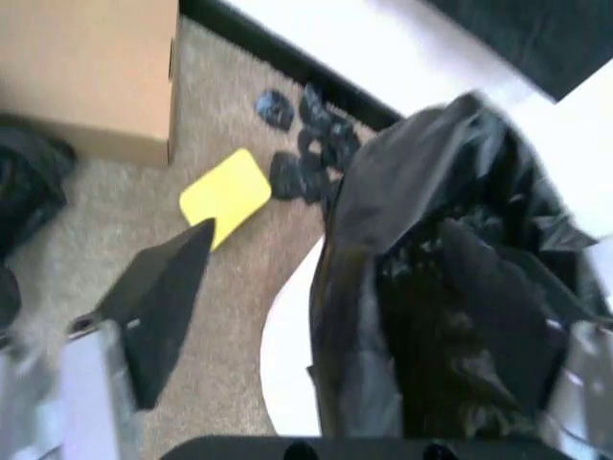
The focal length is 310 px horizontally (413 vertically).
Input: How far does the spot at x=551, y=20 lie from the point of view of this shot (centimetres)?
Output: 35.2 centimetres
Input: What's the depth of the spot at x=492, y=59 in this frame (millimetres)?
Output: 424 millimetres
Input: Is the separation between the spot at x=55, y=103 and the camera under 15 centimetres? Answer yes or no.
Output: no
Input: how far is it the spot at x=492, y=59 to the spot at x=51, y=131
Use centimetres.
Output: 54.5 centimetres
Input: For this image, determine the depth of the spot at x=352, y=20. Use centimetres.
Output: 42.9 centimetres
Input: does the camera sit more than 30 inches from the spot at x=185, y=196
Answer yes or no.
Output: no
